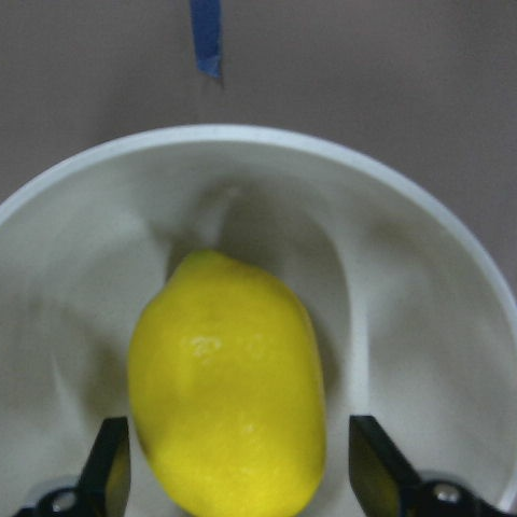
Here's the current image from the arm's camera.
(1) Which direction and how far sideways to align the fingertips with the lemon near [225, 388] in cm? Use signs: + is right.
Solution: -0.5
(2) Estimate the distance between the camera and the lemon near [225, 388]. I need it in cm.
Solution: 13.5
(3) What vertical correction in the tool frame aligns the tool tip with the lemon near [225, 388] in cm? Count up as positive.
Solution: 2.5
